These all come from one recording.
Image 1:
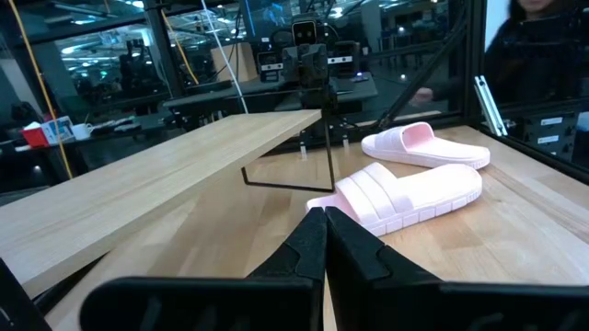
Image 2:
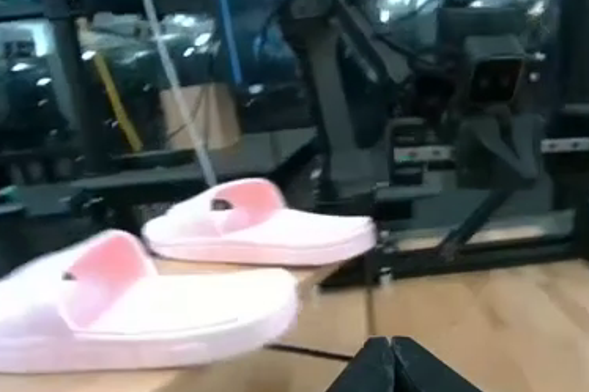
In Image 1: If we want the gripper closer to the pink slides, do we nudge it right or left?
right

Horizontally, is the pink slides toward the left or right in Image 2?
left

